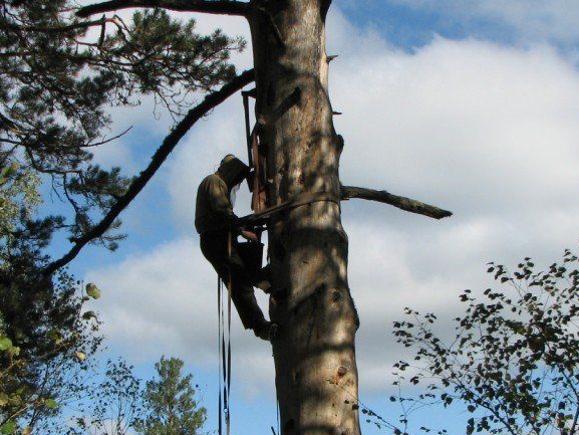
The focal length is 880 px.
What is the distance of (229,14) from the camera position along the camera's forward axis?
3791mm

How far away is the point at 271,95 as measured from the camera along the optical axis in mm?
3382

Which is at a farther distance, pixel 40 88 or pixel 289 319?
pixel 40 88

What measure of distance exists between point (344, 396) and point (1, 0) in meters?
7.82

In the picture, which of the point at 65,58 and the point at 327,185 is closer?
the point at 327,185

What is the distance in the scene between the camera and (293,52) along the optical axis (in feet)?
11.1

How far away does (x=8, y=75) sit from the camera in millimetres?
9200

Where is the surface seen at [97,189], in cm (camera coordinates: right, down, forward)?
(-202, -30, 927)

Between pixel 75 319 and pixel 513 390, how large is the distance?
436 cm

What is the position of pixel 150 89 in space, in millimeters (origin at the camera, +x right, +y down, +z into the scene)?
(-1364, -1248, 8590)

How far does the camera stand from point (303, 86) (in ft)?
10.9

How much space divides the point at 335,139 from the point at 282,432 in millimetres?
1122

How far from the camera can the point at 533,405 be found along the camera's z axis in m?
8.07

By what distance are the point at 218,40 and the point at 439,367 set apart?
12.9 feet

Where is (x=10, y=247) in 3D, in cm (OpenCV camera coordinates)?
(-293, 31, 925)

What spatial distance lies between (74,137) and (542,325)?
5.22 m

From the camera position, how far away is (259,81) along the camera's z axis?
11.4 ft

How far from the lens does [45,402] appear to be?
5023 mm

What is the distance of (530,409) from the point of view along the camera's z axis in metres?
8.06

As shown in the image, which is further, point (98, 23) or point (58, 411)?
point (58, 411)

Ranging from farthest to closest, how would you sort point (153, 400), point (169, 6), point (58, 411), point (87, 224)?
point (153, 400) > point (58, 411) > point (87, 224) > point (169, 6)

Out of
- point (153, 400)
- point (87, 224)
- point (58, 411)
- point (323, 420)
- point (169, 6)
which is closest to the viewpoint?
point (323, 420)

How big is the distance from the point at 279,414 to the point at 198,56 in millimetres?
6184
